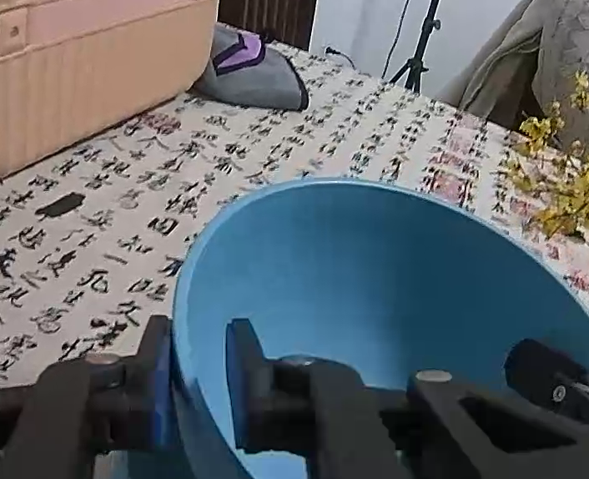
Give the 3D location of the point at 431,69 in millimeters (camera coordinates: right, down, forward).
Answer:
(453, -535, 1932)

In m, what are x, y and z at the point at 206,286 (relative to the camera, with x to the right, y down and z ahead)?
(-0.026, 0.014, 0.182)

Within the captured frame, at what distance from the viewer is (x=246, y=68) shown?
2.244 feet

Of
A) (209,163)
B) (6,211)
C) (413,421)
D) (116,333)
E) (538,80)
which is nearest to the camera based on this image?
(413,421)

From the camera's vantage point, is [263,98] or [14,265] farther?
[263,98]

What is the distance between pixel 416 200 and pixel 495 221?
385 millimetres

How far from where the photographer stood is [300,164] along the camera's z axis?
0.577 metres

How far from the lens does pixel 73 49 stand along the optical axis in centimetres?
42.3

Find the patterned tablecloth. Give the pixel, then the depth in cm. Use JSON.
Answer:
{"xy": [76, 241], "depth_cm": 40.7}

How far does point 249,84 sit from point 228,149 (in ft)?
0.417

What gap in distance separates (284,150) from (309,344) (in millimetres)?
376

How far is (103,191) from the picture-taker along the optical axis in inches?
18.30

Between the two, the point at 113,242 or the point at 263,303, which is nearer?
the point at 263,303

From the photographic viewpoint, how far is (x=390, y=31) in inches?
76.06

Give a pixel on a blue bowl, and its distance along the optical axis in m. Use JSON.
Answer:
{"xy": [385, 283], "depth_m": 0.239}

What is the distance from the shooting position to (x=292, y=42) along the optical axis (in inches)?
50.21

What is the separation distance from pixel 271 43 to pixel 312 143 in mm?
287

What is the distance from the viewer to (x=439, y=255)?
0.234 meters

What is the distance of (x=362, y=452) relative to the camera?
0.253 ft
